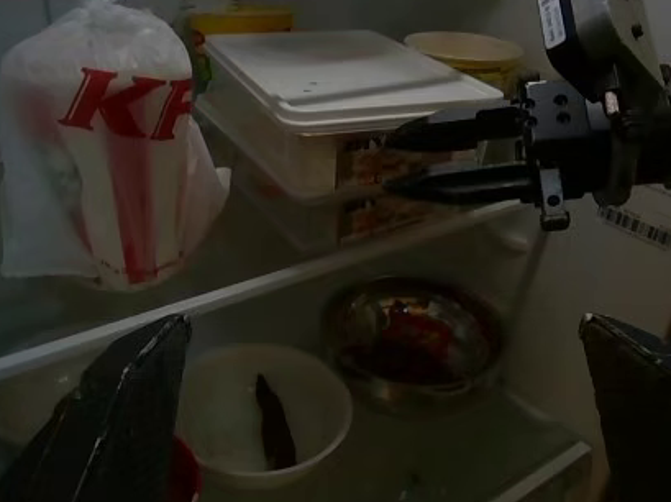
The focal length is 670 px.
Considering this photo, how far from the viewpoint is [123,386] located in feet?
0.270

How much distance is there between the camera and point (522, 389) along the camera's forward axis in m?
0.660

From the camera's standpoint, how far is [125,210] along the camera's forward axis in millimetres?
370

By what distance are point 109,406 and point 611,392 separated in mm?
71

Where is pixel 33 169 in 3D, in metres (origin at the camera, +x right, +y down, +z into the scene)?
(-0.157, -0.043, 0.349)

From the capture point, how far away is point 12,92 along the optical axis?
335mm

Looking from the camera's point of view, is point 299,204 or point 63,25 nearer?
point 63,25

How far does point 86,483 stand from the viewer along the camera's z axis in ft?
0.227

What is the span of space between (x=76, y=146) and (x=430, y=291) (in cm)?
41.4

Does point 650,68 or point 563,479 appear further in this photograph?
point 563,479

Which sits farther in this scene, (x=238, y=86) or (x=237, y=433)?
(x=237, y=433)

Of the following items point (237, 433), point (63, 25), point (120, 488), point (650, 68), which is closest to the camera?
point (120, 488)

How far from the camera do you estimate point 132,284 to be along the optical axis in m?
0.393

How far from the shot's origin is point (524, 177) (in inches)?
12.49

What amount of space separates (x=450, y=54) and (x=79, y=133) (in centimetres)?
29.2

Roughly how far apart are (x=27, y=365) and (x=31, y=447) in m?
0.300

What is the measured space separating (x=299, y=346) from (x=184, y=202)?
0.295m

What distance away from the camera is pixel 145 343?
0.306ft

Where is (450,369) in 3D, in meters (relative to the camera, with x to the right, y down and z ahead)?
(0.113, 0.116, 0.648)

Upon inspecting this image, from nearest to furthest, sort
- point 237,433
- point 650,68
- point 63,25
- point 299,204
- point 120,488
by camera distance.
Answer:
point 120,488, point 650,68, point 63,25, point 299,204, point 237,433

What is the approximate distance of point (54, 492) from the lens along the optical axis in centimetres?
6.8

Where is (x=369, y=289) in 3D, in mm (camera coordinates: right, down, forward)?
(35, 38, 673)

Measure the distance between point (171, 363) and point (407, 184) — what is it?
303mm
